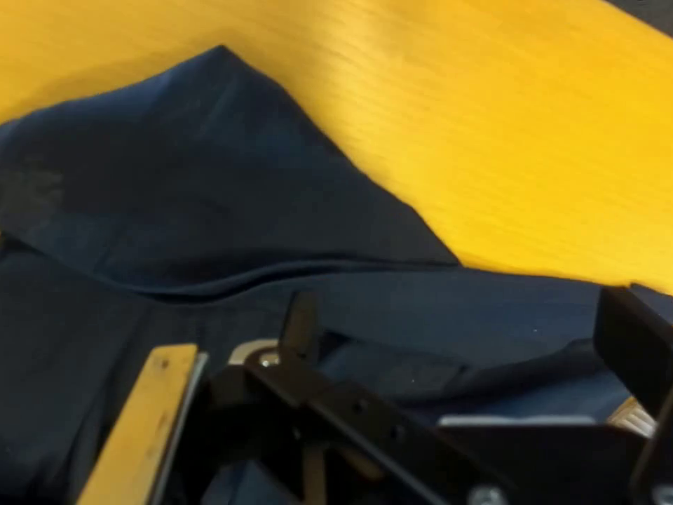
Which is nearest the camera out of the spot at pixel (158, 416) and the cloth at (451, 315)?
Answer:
The spot at pixel (158, 416) sits closer.
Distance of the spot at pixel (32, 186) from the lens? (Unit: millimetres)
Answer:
Roughly 237 millimetres.
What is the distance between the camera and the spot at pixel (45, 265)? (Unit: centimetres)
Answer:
Maybe 24.8 centimetres.
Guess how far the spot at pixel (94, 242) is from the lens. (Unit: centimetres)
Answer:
I'd estimate 24.9 centimetres.
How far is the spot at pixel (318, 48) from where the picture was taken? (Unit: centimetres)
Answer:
It's 25.5 centimetres away.
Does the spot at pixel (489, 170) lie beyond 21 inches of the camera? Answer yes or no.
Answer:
no
